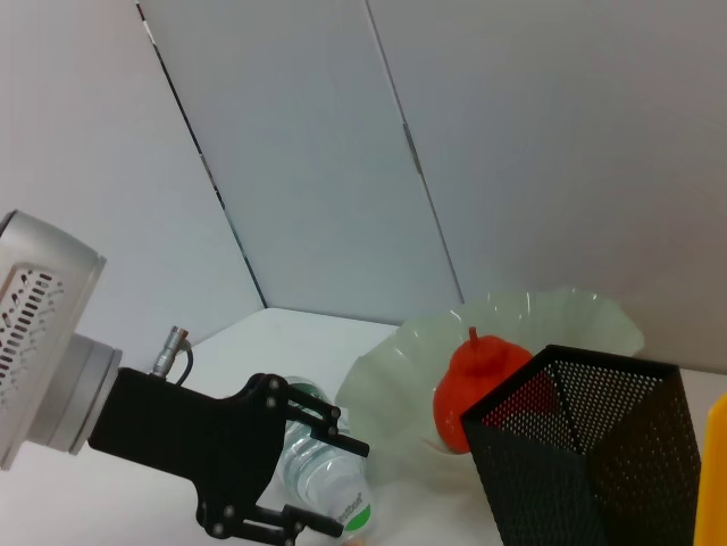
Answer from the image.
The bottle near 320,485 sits 44 centimeters from the camera.
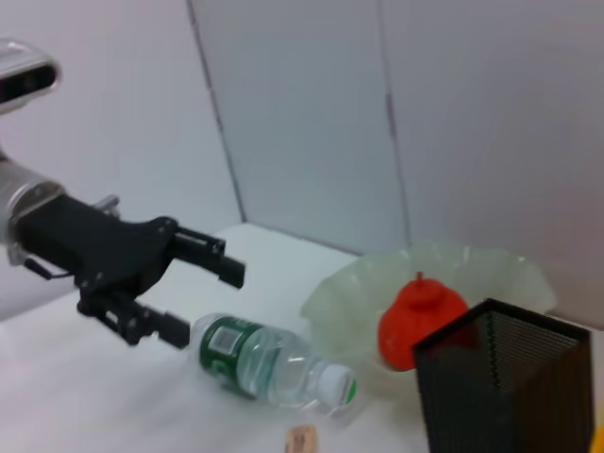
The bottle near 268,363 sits 48 centimeters from the camera.
